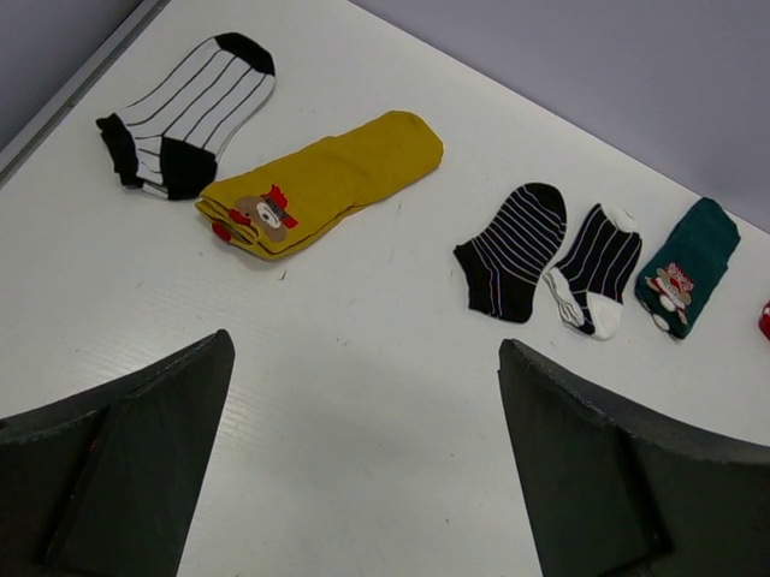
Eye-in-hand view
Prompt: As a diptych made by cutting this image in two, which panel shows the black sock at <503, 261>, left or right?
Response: right

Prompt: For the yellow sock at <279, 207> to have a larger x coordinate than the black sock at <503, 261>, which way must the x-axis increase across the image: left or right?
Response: left

